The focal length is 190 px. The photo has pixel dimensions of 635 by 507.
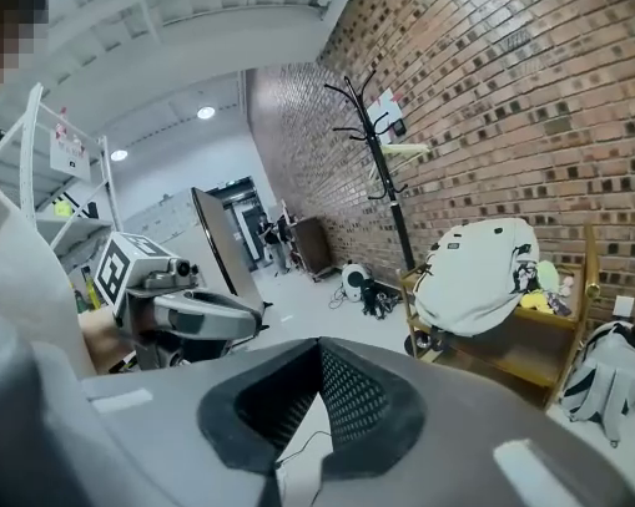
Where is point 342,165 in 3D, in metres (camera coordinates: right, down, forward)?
(0.256, -0.920, 1.827)

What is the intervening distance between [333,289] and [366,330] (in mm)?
1089

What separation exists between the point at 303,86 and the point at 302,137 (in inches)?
27.54

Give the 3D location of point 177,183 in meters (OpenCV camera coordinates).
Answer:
(-4.066, -1.999, 4.564)

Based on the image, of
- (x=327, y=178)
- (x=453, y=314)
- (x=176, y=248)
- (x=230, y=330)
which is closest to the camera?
(x=230, y=330)

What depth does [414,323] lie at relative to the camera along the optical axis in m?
0.81

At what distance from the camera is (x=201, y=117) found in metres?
4.45

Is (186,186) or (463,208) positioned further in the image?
(186,186)

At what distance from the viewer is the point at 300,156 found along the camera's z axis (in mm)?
2735

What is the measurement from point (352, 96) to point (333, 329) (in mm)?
1895

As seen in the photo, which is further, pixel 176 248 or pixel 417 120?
pixel 176 248

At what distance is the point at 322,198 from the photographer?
8.682 ft

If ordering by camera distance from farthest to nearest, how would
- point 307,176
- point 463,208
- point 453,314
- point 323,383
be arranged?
point 307,176 → point 463,208 → point 453,314 → point 323,383

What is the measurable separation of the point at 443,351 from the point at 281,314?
2.05m

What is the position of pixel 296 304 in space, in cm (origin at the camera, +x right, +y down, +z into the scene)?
(-30.7, 73.9, 266.1)

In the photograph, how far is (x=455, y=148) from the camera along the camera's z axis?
75.4 cm

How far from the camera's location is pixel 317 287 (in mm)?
2953

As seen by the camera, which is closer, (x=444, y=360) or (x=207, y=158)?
(x=444, y=360)

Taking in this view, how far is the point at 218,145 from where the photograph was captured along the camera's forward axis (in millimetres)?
4822

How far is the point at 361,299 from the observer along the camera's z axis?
2040 mm

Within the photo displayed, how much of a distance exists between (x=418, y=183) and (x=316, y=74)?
1.56 metres

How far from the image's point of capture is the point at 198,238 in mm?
1789

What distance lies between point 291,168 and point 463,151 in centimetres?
309.4
